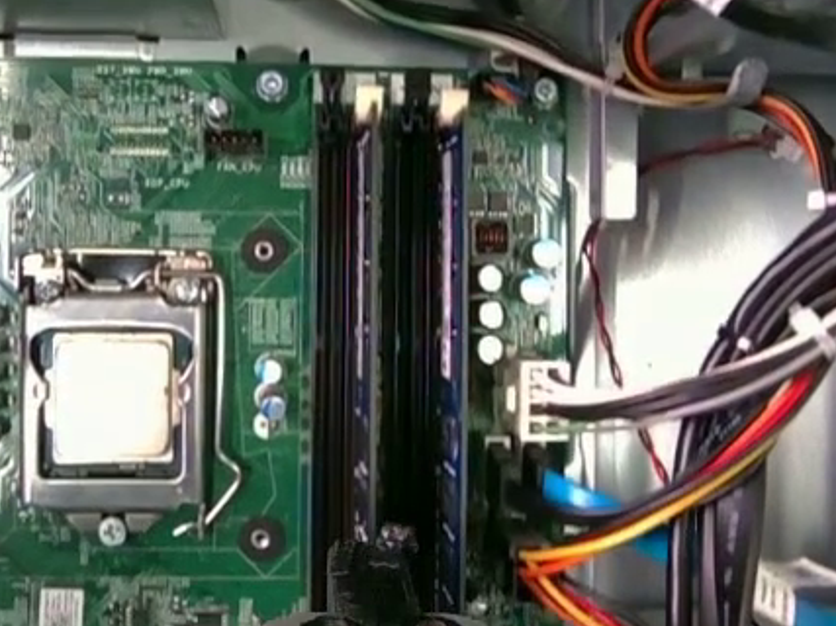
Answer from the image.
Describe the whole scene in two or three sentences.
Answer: This is a view inside an open computer, with a circuit board filling the left and middle of the picture. A processor sits in a metal frame on the left, and tall memory slots run up the middle. On the right, bundles of cables lie against the bare metal of the case.
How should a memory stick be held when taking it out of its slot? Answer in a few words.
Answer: By its edges, after releasing the clips.
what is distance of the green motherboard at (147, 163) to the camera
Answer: 8.0in.
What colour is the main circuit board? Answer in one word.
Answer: Green
